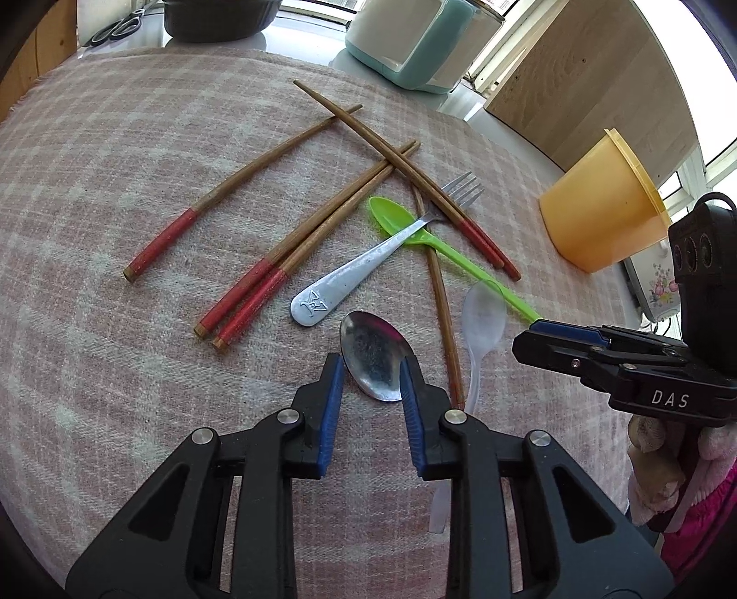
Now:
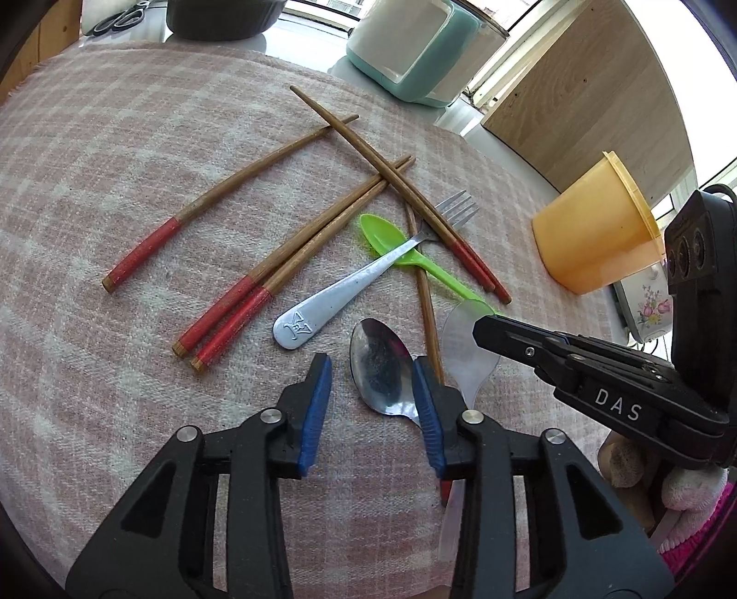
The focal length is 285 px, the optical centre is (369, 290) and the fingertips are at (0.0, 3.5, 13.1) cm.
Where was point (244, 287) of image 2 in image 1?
[261, 270]
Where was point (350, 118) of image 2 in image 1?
[354, 108]
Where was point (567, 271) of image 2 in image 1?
[575, 249]
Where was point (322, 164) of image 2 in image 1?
[330, 152]
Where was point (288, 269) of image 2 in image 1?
[302, 251]
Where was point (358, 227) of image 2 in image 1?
[368, 210]
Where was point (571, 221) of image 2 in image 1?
[577, 200]
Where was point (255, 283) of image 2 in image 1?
[271, 265]
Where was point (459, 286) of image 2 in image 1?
[469, 264]
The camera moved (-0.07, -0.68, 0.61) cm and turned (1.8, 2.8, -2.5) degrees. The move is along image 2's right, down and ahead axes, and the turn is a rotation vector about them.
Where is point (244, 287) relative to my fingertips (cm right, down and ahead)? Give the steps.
Match in image 1: (261, 270)
Lens distortion: too large to triangulate
Estimated depth ≈ 11.5 cm
Right of the camera ≈ -5.4 cm
Down from the camera ≈ -0.1 cm
From the fingertips = (right, down, depth) − fingertips = (-5.4, -0.1, 11.5) − (0.0, 3.5, 13.1) = (-5.4, -3.6, -1.6) cm
Between the fingers? no
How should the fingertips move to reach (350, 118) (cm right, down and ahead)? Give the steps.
Match in image 1: (354, 108)
Lens distortion: too large to triangulate
Estimated depth ≈ 20.4 cm
Right of the camera ≈ -1.6 cm
Down from the camera ≈ -14.2 cm
From the fingertips = (right, down, depth) − fingertips = (-1.6, -14.2, 20.4) − (0.0, 3.5, 13.1) = (-1.6, -17.7, 7.3) cm
Between the fingers? no
